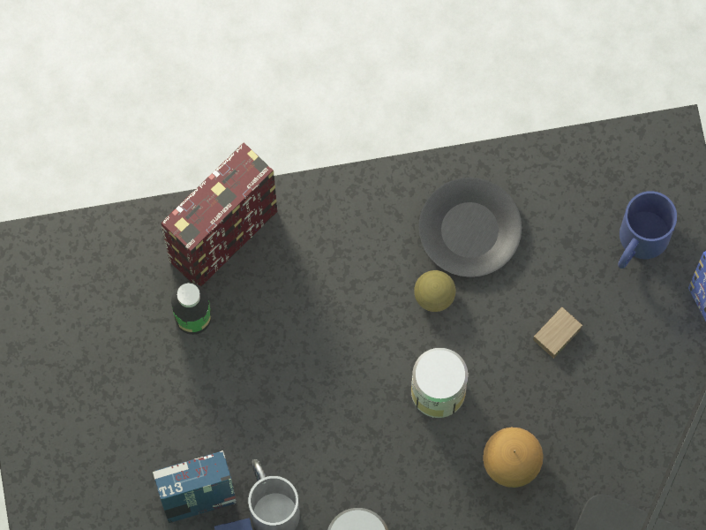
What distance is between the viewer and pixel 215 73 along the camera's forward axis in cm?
512.7

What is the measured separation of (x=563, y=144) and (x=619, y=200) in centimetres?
11.0

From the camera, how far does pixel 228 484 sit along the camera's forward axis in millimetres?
4071

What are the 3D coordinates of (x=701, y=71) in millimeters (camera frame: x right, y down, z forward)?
(572, -318, 5127)

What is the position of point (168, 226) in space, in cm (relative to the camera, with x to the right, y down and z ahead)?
(-24.3, -5.0, 409.9)

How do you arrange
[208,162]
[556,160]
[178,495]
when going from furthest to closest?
1. [208,162]
2. [556,160]
3. [178,495]

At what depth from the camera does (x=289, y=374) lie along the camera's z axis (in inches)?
167.64

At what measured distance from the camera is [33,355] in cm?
426.5

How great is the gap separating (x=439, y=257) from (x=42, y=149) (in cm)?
103.9

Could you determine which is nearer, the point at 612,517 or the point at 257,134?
the point at 612,517

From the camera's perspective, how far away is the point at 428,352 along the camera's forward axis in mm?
4153

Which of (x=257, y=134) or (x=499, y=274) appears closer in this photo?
(x=499, y=274)

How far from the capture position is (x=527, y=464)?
4157 millimetres

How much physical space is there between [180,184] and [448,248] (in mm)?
890

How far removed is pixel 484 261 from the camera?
428.6cm

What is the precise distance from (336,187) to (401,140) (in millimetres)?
786

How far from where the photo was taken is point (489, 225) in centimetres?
430.6
